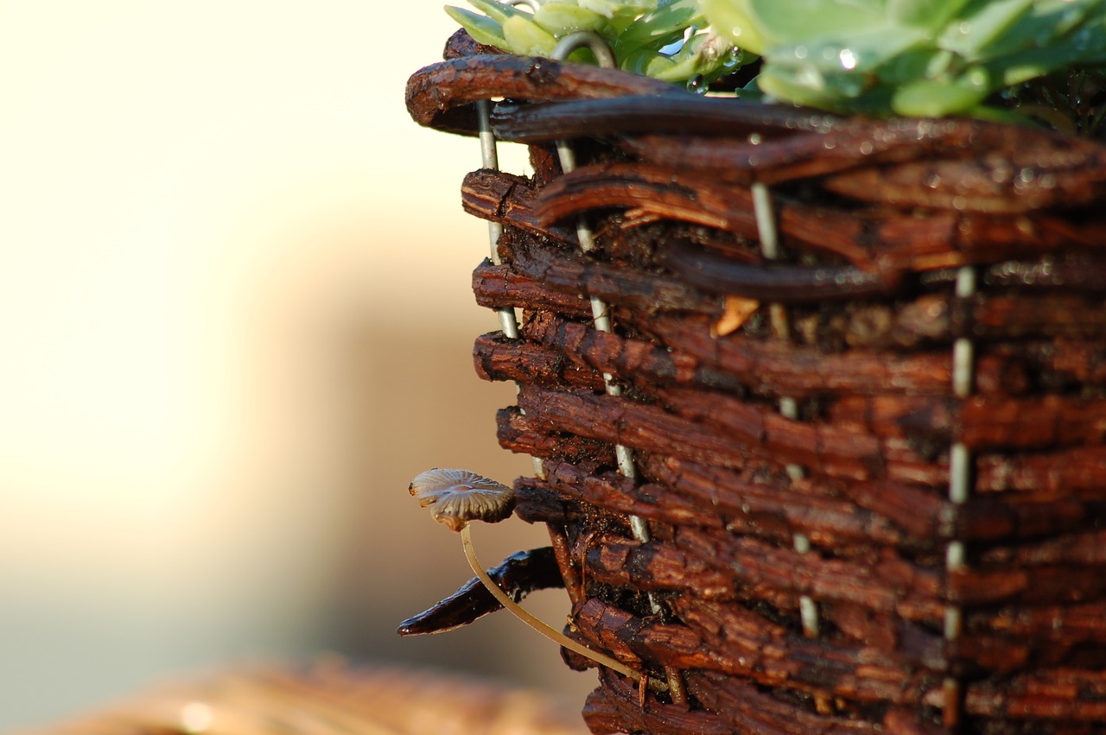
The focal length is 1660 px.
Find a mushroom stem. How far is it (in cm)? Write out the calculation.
Position in the image: (537, 621)
Edges: (461, 544), (638, 679)
Apparent size = √((638 − 461)² + (679 − 544)²) = 223 px
Real size ≈ 4.4 cm
Depth = focal length × real size ÷ apparent size = 1660 × 4.4 ÷ 223 = 32.8 cm
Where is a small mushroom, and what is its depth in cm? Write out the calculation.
Position in the image: (491, 509)
Edges: (431, 471), (659, 687)
Apparent size = √((659 − 431)² + (687 − 471)²) = 314 px
Real size ≈ 6.2 cm
Depth = focal length × real size ÷ apparent size = 1660 × 6.2 ÷ 314 = 32.8 cm
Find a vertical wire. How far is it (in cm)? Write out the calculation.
Position in the image: (607, 324)
Edges: (568, 36), (672, 700)
Apparent size = √((672 − 568)² + (700 − 36)²) = 672 px
Real size ≈ 12.3 cm
Depth = focal length × real size ÷ apparent size = 1660 × 12.3 ÷ 672 = 30.4 cm
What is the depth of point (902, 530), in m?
0.266
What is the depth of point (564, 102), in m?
0.289
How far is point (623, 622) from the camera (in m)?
0.312
